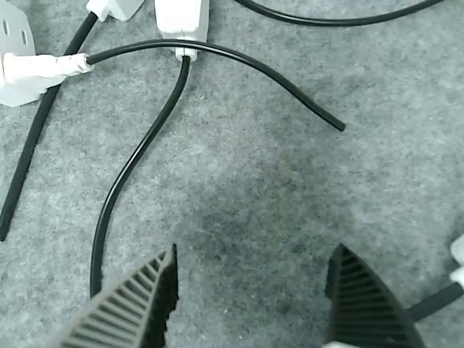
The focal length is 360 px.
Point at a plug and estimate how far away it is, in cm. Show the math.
Location: (121, 9)
Opposite edges: (87, 9), (138, 9)
Size in the image = 138 - 87 = 51 px
True size: about 2.7 cm
Depth = focal length * true size / size in the image = 360 * 2.7 / 51 = 19.1 cm
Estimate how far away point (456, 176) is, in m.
0.156
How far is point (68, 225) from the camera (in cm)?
17.7
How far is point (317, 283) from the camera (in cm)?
15.3
